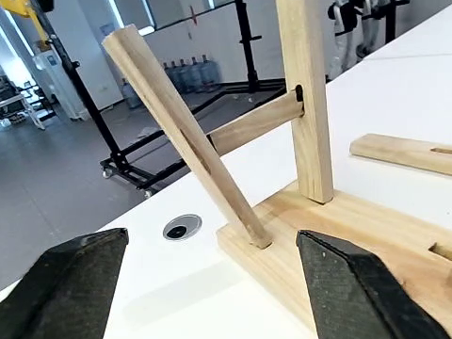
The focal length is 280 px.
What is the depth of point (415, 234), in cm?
25.9
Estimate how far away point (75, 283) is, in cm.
6.6
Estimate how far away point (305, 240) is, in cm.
9.4
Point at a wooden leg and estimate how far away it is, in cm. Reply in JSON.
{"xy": [129, 51], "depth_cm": 21.0}
